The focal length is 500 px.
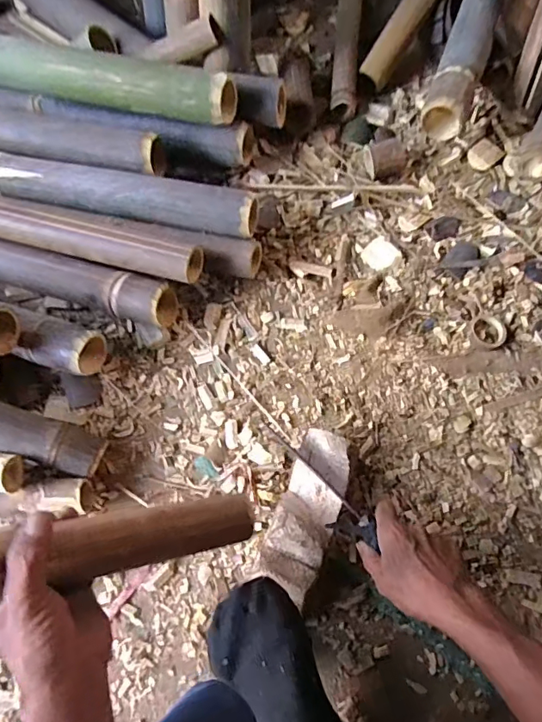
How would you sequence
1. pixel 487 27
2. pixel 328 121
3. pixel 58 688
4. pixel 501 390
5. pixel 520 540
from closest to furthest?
pixel 58 688, pixel 520 540, pixel 501 390, pixel 487 27, pixel 328 121

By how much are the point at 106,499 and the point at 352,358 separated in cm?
37.6

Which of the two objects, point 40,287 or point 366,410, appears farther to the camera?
point 40,287

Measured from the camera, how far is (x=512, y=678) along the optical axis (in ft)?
1.198

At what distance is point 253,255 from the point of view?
0.726 meters

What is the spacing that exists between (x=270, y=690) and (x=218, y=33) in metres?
0.844

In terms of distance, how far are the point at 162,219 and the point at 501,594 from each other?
0.652m

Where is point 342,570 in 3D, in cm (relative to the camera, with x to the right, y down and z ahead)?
(8.8, 25.6, 58.0)

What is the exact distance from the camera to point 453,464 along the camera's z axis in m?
0.627

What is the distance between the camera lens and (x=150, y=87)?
0.750m

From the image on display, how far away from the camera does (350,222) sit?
2.587 ft

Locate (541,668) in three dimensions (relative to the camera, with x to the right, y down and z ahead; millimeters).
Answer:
(214, 243, 359)

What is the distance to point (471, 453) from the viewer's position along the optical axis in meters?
0.631

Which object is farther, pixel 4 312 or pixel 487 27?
pixel 487 27

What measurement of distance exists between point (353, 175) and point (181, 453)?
50.1 cm

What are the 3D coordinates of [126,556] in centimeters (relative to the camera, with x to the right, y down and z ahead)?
(-12.2, 16.7, 41.9)

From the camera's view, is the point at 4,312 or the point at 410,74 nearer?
the point at 4,312

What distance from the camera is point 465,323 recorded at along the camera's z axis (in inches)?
27.20

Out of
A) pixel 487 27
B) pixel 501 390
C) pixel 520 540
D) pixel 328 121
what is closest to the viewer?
pixel 520 540

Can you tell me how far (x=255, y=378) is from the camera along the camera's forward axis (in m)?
0.697

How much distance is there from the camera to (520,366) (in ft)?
2.190

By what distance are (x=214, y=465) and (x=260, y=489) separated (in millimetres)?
70

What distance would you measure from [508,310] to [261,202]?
0.398 meters
